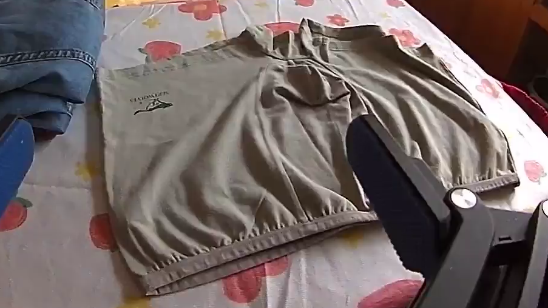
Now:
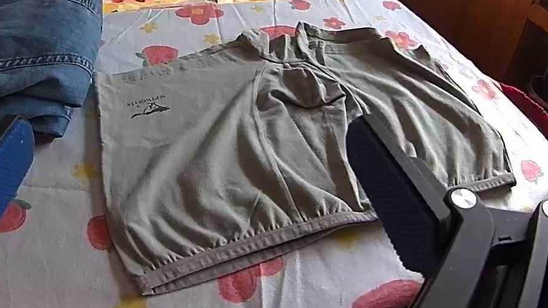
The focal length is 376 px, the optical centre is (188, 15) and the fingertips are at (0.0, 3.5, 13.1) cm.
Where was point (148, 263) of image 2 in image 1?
[152, 263]
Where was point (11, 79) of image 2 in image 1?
[12, 75]
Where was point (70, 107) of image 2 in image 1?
[72, 103]
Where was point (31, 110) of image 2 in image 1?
[33, 106]
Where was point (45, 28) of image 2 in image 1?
[47, 23]
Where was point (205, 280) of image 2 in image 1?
[210, 280]
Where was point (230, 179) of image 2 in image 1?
[235, 177]
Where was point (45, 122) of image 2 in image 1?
[47, 118]
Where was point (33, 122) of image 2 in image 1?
[34, 120]
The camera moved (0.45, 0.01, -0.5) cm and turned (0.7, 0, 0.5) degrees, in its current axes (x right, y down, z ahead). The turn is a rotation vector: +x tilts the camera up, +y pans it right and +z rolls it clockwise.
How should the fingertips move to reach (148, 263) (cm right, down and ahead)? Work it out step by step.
In image 1: (152, 263)
Lens distortion: too large to triangulate
Depth ≈ 22.1 cm
Right of the camera ≈ -2.8 cm
Down from the camera ≈ 17.5 cm
From the fingertips = (right, down, depth) - fingertips = (-2.8, 17.5, 22.1) - (0.0, 3.5, 13.1) = (-2.8, 14.0, 9.0) cm
Is that point where the fingertips would close? no
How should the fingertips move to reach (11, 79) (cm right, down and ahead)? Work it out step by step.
In image 1: (12, 75)
Lens distortion: too large to triangulate
Depth ≈ 29.5 cm
Right of the camera ≈ -15.3 cm
Down from the camera ≈ 5.5 cm
From the fingertips = (right, down, depth) - fingertips = (-15.3, 5.5, 29.5) - (0.0, 3.5, 13.1) = (-15.3, 2.0, 16.4) cm
Is that point where the fingertips would close? no
